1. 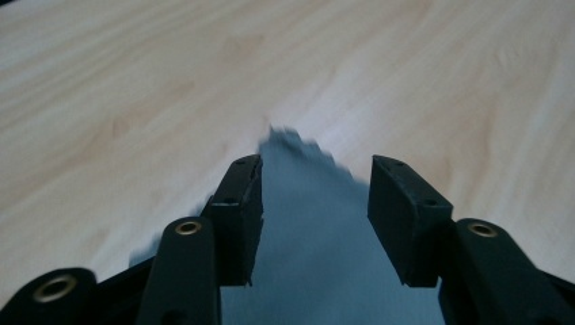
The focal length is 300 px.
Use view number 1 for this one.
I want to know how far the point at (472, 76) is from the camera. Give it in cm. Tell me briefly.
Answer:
The point at (472, 76) is at a depth of 21.1 cm.
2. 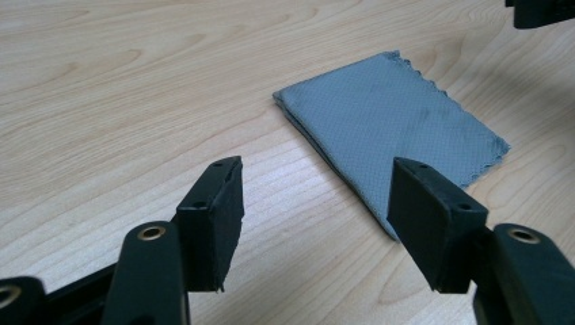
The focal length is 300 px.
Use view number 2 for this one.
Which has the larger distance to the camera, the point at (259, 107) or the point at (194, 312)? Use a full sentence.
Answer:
Between the point at (259, 107) and the point at (194, 312), the object deeper in the scene is the point at (259, 107).
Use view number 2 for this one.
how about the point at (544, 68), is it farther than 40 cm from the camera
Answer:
No.
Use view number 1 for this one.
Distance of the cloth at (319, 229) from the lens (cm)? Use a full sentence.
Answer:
Along the camera's viewing axis, the cloth at (319, 229) is 16.5 cm out.
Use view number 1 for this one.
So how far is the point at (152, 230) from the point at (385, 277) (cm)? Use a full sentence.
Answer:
The vector from the point at (152, 230) to the point at (385, 277) has a length of 12.9 cm.
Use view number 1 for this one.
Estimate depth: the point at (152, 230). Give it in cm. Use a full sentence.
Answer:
The photo places the point at (152, 230) at a depth of 16.6 cm.
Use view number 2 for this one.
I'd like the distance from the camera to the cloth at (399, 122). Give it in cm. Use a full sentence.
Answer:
The photo places the cloth at (399, 122) at a depth of 20.4 cm.
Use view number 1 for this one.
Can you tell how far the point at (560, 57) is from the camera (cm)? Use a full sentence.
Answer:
The photo places the point at (560, 57) at a depth of 21.8 cm.
